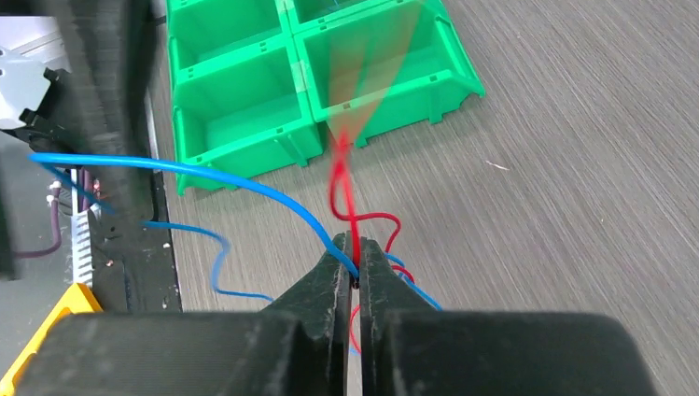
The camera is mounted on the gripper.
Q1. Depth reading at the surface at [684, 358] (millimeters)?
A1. Maybe 325 mm.

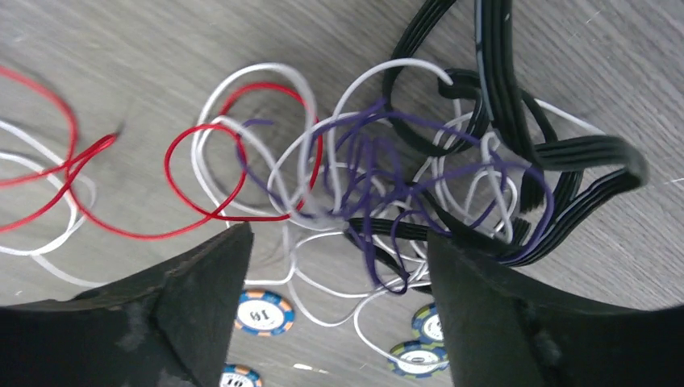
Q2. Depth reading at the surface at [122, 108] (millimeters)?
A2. Maybe 139 mm.

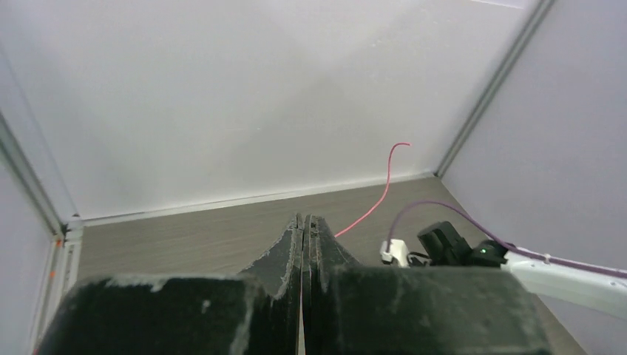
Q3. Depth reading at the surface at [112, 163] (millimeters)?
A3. Maybe 727 mm.

